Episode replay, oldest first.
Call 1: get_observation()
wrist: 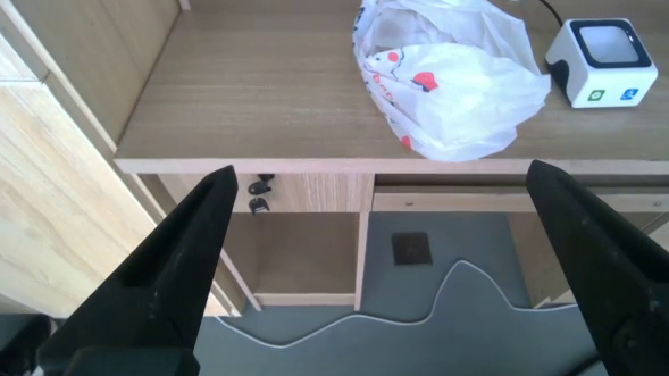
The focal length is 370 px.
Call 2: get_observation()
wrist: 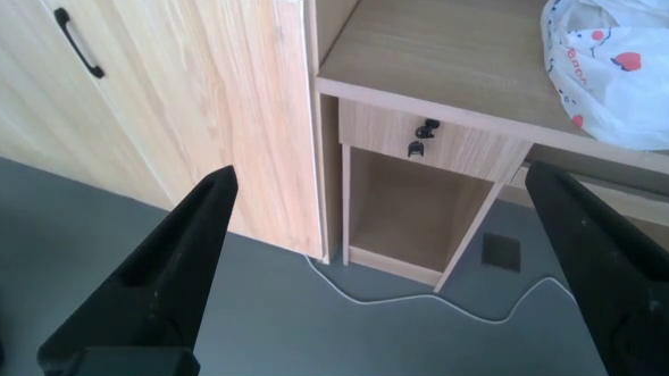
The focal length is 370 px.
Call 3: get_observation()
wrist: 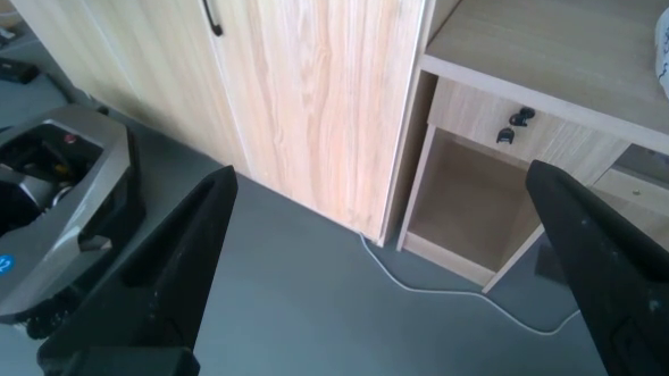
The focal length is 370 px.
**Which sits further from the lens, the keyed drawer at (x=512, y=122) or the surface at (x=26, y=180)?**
surface at (x=26, y=180)

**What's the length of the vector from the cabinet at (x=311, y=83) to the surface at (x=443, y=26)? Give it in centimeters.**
25.6

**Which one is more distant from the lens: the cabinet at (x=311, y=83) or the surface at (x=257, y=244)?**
surface at (x=257, y=244)

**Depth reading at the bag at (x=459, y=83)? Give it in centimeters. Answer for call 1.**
36.9

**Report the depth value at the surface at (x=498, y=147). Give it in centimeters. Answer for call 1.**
43.6

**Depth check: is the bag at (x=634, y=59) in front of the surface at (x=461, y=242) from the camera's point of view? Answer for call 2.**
yes

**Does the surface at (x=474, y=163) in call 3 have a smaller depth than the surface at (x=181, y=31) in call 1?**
no

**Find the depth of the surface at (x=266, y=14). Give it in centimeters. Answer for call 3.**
64.7

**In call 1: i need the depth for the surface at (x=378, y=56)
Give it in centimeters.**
41.0

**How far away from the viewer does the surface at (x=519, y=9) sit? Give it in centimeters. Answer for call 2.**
63.2

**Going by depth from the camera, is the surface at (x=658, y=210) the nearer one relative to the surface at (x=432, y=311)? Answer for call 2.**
yes

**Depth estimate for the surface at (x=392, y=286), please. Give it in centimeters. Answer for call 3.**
103.9

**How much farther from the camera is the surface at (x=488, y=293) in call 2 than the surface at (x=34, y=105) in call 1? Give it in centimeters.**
63.9

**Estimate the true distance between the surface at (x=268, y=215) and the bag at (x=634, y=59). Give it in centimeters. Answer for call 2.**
72.8

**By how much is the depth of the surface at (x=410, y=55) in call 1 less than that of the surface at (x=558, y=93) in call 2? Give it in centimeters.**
12.1

